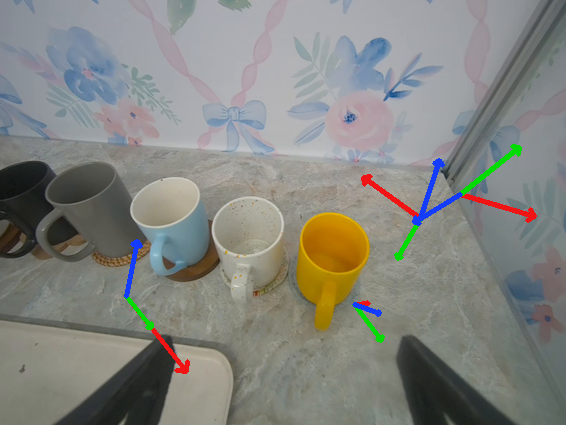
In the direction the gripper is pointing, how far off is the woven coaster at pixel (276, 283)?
20.9 cm
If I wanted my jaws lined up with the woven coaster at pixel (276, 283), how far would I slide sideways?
left by 1.0 cm
